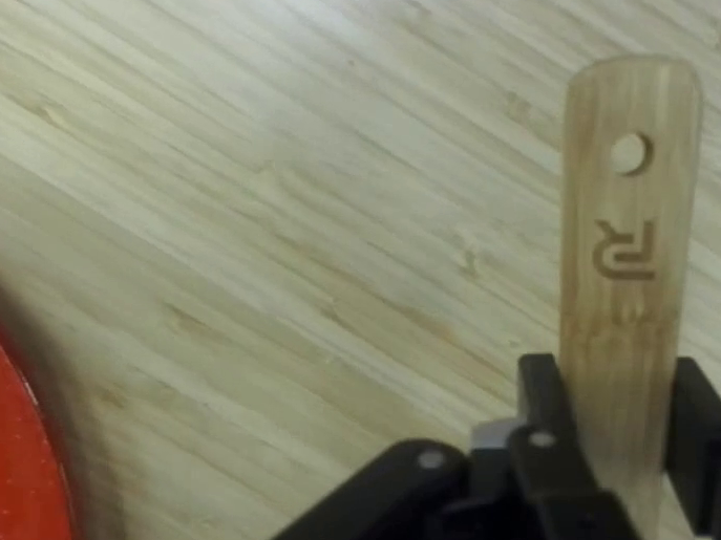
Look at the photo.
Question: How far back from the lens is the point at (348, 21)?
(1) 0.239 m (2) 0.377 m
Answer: (1)

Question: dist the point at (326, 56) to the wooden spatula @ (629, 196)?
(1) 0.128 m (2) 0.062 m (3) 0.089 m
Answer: (1)

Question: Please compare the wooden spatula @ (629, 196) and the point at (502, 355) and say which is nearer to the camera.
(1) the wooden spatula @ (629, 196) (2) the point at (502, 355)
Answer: (1)

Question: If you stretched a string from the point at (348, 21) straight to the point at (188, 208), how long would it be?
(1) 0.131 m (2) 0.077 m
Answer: (2)

